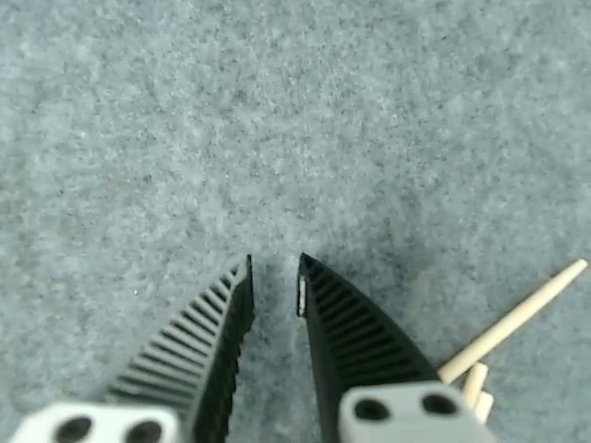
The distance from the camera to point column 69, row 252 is 12.4 centimeters.
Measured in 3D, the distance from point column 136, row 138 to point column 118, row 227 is 2.7 centimeters.
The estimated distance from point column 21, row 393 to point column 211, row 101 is 10.3 centimeters.
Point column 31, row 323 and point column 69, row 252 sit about 2.3 centimeters from each other.
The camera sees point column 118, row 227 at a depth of 12.6 centimeters.
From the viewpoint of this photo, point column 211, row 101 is 13.1 centimeters away.
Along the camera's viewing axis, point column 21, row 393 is 12.2 centimeters out.
